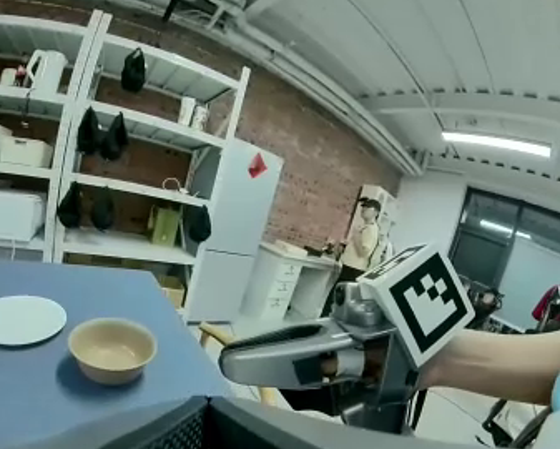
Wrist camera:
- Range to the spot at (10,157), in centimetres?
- The range from the camera to the spot at (10,157) is 83 centimeters.
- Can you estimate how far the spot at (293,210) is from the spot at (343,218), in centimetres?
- The spot at (293,210) lies at a distance from the spot at (343,218) of about 102 centimeters.
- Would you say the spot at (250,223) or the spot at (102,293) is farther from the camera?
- For the spot at (250,223) versus the spot at (102,293), the deeper object is the spot at (250,223).
